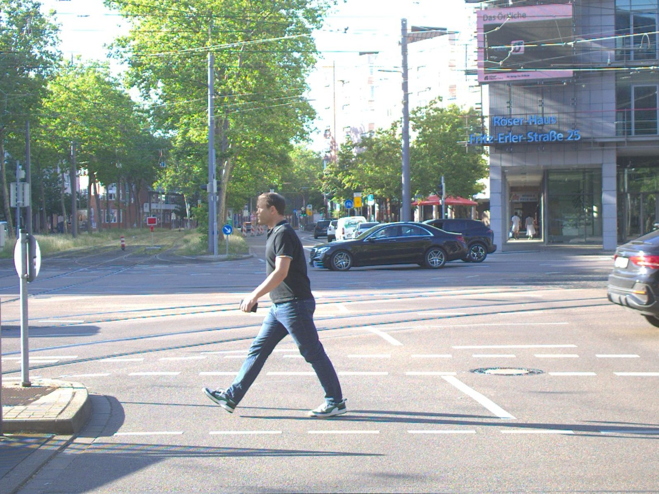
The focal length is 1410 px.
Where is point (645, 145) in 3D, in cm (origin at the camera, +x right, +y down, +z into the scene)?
(1398, -449, 6239)

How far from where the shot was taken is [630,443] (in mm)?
9882

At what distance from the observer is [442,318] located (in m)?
22.2

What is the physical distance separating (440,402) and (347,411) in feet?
4.44

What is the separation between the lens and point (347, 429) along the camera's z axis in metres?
10.6

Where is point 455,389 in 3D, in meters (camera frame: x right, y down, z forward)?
(1.16, 1.31, 13.01)

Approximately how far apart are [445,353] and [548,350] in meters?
1.34

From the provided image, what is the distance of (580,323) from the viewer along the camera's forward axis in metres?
20.4

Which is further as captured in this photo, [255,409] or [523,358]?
[523,358]

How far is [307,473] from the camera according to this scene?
28.2 feet

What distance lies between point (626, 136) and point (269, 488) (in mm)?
55353

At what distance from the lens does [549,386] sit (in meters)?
13.3

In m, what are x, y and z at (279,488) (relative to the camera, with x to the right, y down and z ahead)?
(-0.29, 1.39, 8.19)

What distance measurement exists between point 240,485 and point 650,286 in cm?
1063

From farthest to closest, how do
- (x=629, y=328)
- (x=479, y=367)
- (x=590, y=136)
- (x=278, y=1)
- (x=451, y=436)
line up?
(x=278, y=1), (x=590, y=136), (x=629, y=328), (x=479, y=367), (x=451, y=436)

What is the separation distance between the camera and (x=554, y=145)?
63.6 meters

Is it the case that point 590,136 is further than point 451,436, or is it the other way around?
point 590,136

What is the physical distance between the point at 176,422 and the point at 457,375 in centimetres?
409

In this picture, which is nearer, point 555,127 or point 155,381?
point 155,381

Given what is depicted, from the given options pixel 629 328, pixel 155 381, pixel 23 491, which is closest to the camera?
pixel 23 491

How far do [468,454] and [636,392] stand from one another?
4.02 meters

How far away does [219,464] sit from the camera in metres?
8.88

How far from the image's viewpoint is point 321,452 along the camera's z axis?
949 centimetres
